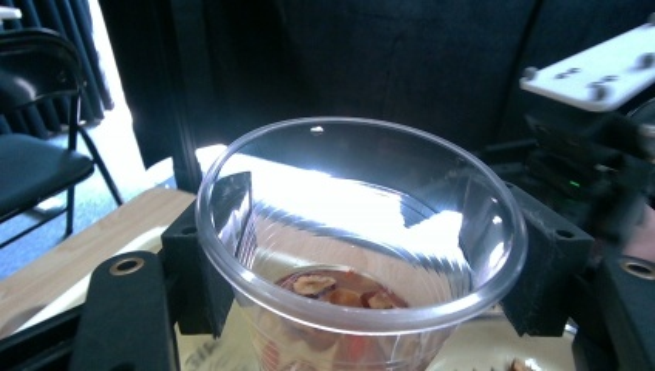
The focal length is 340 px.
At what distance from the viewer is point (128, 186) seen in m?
1.55

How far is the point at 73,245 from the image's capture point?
0.42 meters

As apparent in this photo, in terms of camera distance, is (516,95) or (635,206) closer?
(635,206)

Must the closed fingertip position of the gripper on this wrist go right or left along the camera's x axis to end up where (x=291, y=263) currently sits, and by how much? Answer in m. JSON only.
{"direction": "left", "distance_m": 0.025}

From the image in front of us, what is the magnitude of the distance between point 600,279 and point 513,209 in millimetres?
22

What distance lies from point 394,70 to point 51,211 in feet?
4.64

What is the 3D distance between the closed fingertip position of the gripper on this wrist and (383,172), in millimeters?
34

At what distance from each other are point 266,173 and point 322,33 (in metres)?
1.11

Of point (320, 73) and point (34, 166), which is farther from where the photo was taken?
point (320, 73)

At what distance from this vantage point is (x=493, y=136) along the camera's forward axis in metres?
1.06

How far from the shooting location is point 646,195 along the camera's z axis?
0.18 m

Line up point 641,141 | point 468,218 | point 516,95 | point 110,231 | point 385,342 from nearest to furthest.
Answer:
point 385,342
point 468,218
point 641,141
point 110,231
point 516,95

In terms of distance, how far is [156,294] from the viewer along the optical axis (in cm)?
6.0

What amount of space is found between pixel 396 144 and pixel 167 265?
0.305ft

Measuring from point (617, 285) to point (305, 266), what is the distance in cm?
10.6

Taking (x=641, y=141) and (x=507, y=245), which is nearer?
(x=507, y=245)

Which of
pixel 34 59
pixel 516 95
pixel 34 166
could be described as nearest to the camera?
pixel 34 59

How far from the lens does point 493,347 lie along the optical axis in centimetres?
21.9

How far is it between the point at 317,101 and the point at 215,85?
468 millimetres

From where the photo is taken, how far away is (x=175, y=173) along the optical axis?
148.8cm

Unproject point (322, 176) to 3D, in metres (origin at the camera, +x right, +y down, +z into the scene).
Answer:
(-0.002, -0.004, 0.143)

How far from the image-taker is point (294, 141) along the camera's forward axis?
13.0cm

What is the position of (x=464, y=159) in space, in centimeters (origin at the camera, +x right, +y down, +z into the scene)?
(4.4, -0.8, 10.7)

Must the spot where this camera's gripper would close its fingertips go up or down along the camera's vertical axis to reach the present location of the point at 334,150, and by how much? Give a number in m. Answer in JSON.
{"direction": "up", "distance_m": 0.022}

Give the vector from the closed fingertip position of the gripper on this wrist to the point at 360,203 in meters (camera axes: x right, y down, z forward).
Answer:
(0.005, 0.000, 0.032)

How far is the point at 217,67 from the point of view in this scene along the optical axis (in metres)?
1.35

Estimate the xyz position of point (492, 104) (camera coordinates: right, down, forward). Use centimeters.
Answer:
(50.4, -25.0, 102.3)
